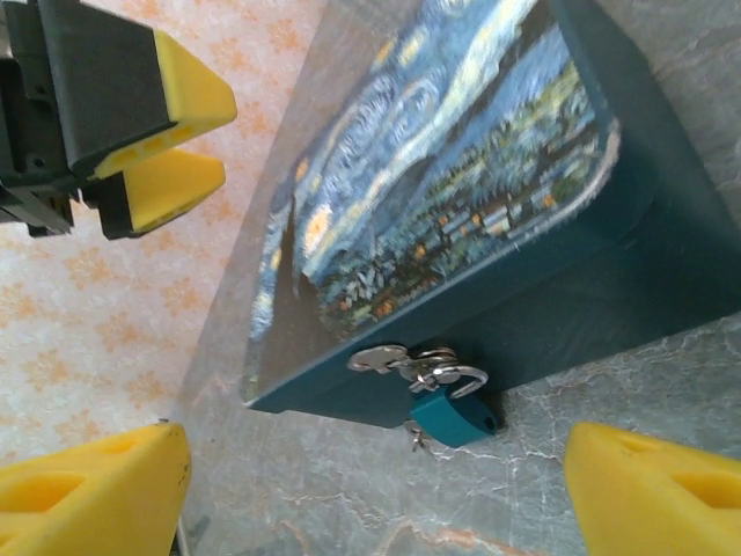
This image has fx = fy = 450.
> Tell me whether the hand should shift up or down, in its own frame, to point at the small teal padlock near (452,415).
down
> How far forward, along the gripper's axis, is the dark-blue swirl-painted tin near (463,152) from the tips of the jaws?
about 0.050 m
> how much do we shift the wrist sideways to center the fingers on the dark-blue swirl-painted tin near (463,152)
right: 0.022 m
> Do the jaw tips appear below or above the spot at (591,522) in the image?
above
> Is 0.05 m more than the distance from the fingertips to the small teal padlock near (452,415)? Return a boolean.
false
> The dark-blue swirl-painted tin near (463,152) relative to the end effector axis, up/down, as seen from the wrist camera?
up: 0.050 m
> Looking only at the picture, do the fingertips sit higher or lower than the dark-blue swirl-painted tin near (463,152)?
lower
